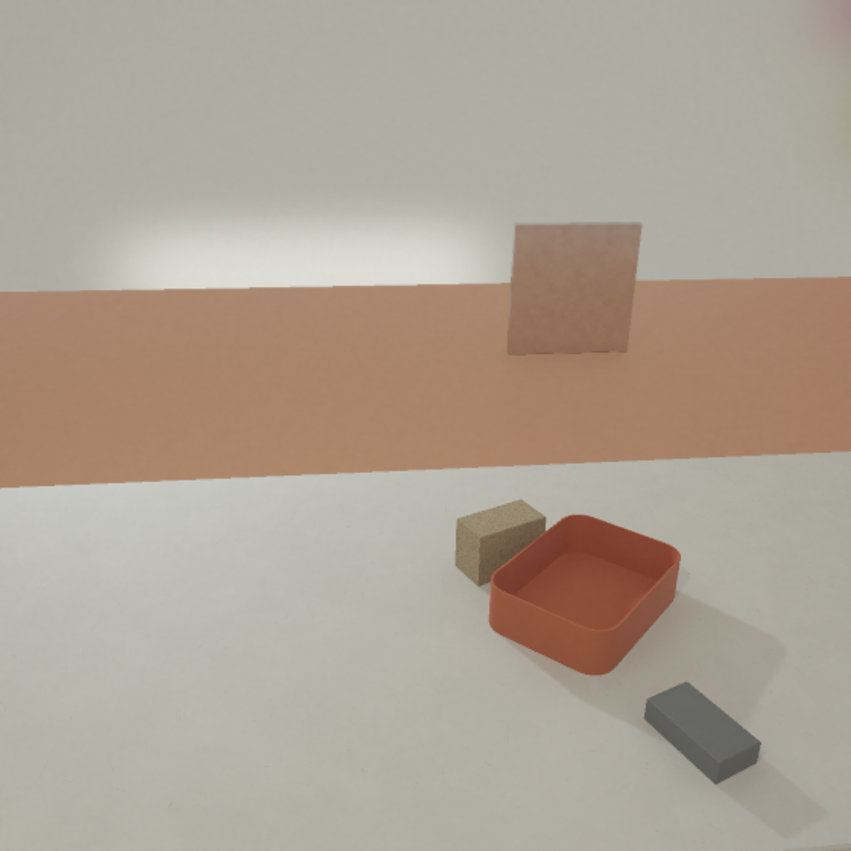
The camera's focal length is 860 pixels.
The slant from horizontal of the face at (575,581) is 0°.
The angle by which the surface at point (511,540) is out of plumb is 0°.
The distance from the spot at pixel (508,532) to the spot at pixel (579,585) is 8.5 cm.
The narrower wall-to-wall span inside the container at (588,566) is 11.6 cm.
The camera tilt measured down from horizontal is 24°.
